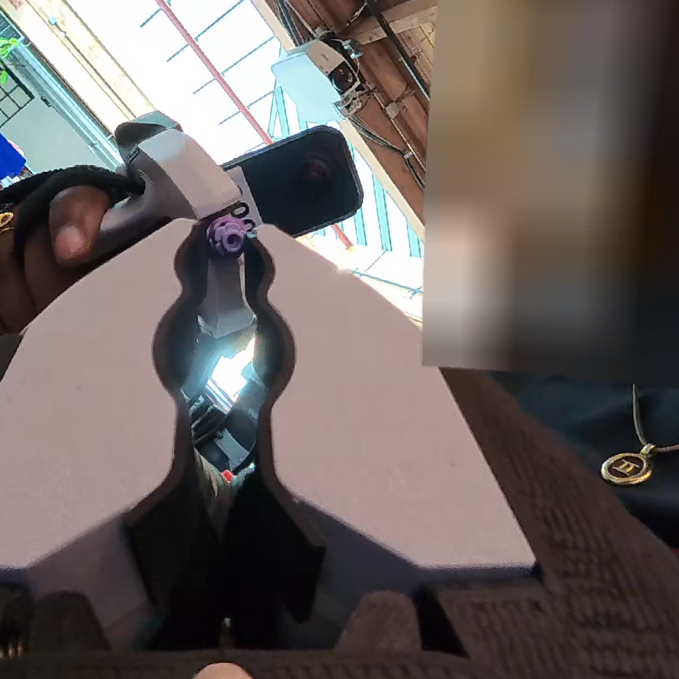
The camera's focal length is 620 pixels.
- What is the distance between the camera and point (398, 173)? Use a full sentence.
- Along the camera's viewing axis, point (398, 173) is 471.7 centimeters out.
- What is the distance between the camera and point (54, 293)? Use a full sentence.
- Along the camera's viewing axis, point (54, 293) is 19.4 centimeters out.
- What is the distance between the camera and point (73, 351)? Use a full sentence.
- Along the camera's viewing axis, point (73, 351) is 8.7 centimeters out.
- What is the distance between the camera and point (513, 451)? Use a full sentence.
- Along the camera's viewing axis, point (513, 451) is 8.3 centimeters out.
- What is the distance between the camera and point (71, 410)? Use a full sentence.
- Along the camera's viewing axis, point (71, 410) is 7.8 centimeters out.
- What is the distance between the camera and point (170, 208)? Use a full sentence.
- Along the camera's viewing axis, point (170, 208) is 16.1 centimeters out.
